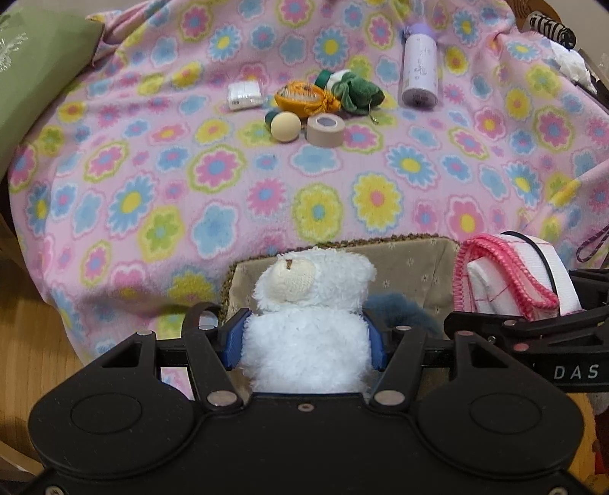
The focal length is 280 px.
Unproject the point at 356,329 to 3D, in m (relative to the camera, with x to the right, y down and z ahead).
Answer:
(0.021, 0.034, 0.115)

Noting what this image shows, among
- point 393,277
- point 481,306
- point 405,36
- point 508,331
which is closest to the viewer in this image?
point 508,331

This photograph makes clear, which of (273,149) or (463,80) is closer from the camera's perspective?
(273,149)

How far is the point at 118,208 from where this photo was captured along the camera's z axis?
0.875ft

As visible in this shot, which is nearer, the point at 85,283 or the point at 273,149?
the point at 85,283

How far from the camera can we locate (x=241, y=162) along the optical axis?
310mm

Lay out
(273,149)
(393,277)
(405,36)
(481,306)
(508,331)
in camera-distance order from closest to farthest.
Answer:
(508,331), (481,306), (393,277), (273,149), (405,36)

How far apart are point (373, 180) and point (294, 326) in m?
0.223

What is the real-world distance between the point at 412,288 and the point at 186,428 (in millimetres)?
281

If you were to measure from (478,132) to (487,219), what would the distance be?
0.213 meters

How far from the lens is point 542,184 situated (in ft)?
0.959

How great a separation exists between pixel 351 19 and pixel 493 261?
485 millimetres

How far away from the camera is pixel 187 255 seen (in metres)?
0.249

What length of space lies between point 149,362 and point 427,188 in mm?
311

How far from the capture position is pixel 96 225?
0.255 meters

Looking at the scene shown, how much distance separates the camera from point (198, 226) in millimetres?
262

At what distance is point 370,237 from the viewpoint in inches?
10.70

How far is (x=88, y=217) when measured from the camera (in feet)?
0.847

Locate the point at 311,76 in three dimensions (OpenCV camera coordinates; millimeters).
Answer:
(8, -300, 432)

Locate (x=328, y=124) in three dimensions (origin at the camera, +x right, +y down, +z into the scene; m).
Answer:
(0.027, -0.160, 0.342)

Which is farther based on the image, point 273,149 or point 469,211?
point 273,149

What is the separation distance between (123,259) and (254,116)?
0.867 feet

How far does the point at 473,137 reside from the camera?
372 mm
